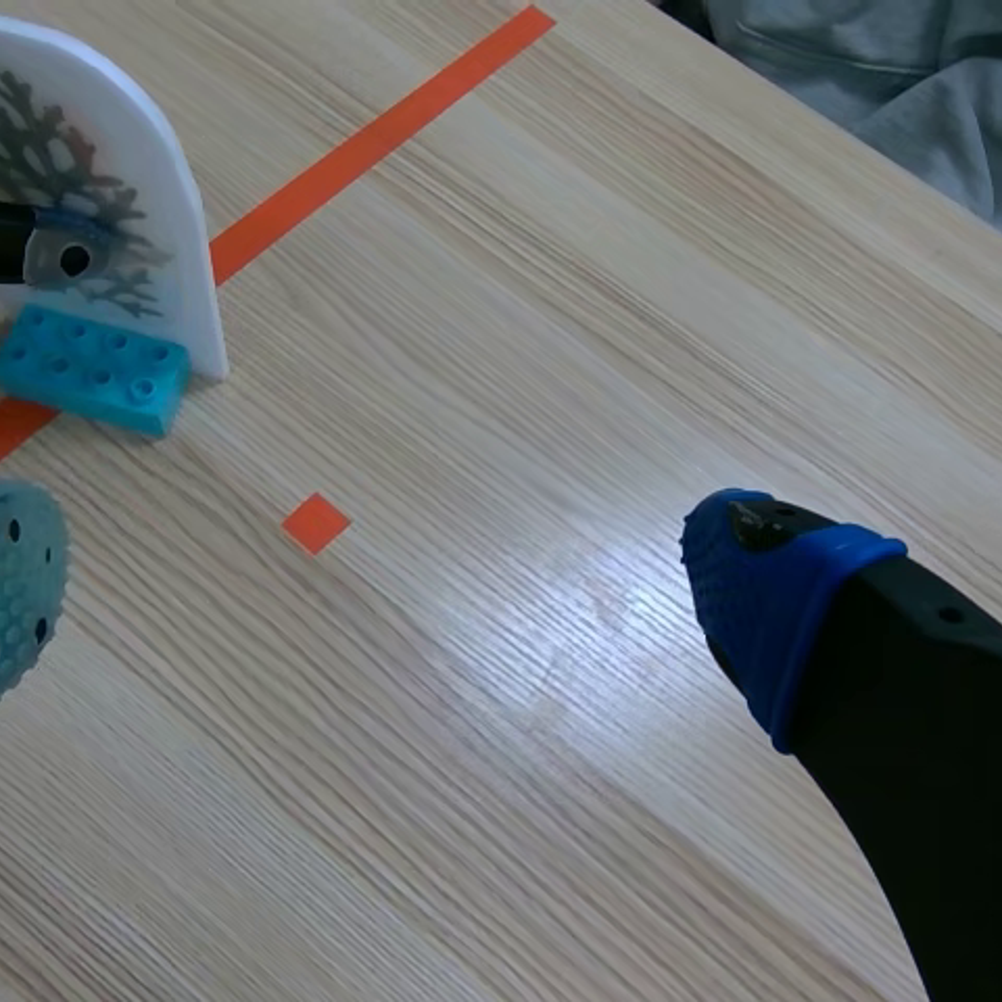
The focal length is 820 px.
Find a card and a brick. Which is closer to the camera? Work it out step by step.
Card: at (24, 94), depth ≈ 22.7 cm
Brick: at (90, 370), depth ≈ 30.7 cm
Depths: 22.7 < 30.7
Closer: card
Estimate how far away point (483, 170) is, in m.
0.415
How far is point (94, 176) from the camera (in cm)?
24.9
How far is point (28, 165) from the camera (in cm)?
24.9
